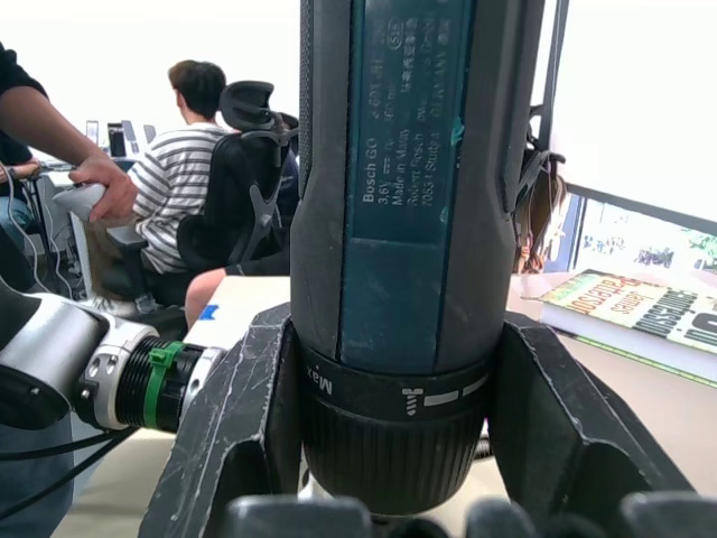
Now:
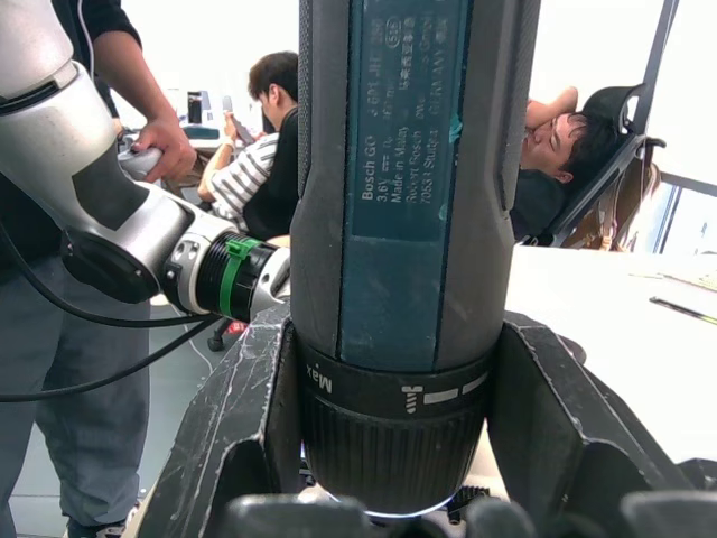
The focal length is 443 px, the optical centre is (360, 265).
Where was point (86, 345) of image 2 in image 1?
out of view
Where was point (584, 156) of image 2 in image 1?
hidden
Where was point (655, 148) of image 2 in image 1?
[558, 163]
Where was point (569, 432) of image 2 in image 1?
on the gripper
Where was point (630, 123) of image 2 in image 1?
[535, 140]
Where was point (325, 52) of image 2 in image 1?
on the gripper
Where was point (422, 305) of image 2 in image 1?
moved
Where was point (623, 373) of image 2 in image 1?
hidden
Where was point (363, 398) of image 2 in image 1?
on the gripper
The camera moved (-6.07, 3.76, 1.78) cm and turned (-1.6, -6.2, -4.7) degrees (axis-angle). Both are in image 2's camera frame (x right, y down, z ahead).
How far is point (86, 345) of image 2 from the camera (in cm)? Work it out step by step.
Same point in image 1: out of view, so can't triangulate
Depth ≈ 63.7 cm
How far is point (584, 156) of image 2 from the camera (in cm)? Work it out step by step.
Same point in image 1: hidden, so can't triangulate
Depth ≈ 119.6 cm
